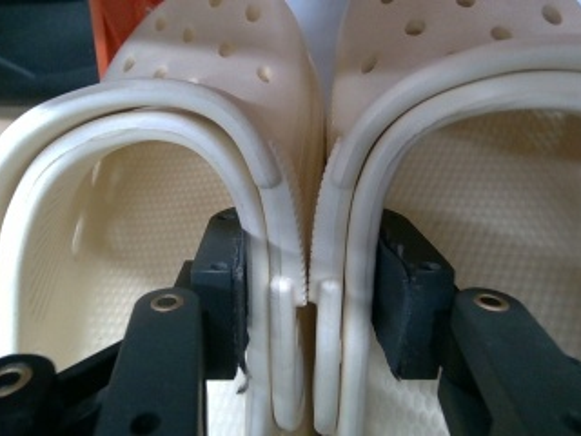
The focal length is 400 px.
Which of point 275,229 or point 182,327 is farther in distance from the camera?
point 275,229

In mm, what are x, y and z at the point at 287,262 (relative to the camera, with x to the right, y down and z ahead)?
(-1, 10, 87)

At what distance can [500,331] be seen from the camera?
0.063 m

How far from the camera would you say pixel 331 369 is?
89mm

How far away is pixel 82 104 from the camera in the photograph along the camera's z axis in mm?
86

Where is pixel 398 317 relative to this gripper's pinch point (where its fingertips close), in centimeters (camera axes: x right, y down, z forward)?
(1.7, 1.3, -3.5)

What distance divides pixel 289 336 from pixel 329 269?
18mm

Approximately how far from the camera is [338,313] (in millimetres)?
86

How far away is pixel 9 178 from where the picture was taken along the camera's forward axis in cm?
9.3

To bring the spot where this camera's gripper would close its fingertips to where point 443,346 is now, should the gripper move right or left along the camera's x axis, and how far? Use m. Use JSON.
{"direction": "right", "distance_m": 0.024}

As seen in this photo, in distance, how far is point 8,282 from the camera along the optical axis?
0.103 metres

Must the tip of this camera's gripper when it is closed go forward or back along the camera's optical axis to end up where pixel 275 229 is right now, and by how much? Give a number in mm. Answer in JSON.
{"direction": "back", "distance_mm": 25}

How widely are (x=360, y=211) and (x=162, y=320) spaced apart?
45 millimetres

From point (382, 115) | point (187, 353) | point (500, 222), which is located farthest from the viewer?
point (500, 222)

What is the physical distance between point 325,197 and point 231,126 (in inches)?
0.99

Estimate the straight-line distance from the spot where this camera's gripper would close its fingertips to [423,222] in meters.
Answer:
0.049

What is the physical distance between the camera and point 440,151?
0.477 feet

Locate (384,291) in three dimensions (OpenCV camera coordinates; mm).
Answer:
(20, 16, 84)

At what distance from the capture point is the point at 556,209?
128mm

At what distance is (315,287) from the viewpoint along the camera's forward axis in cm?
8.7

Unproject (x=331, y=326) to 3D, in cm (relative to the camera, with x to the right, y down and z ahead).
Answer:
(0.9, 2.4, 8.6)

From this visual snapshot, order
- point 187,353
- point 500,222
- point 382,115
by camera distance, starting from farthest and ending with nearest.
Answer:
point 500,222 → point 382,115 → point 187,353

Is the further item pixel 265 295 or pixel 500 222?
pixel 500 222

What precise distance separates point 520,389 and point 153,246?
14.4 centimetres

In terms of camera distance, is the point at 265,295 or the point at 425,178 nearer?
the point at 265,295
